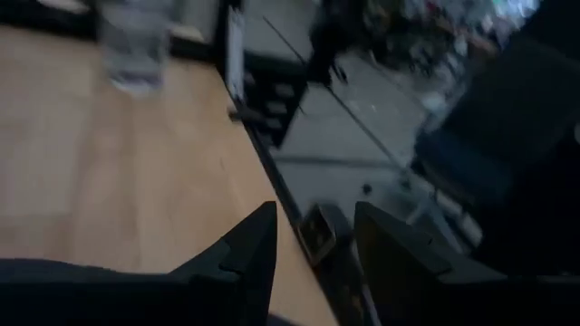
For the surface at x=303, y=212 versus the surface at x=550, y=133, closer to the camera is the surface at x=303, y=212.
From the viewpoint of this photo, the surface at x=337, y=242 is 26 centimetres away.
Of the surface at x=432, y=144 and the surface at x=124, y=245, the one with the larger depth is the surface at x=432, y=144.
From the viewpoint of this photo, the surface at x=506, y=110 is 144 centimetres away.
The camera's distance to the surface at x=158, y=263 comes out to 24 centimetres.
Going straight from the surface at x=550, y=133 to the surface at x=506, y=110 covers 21 centimetres.
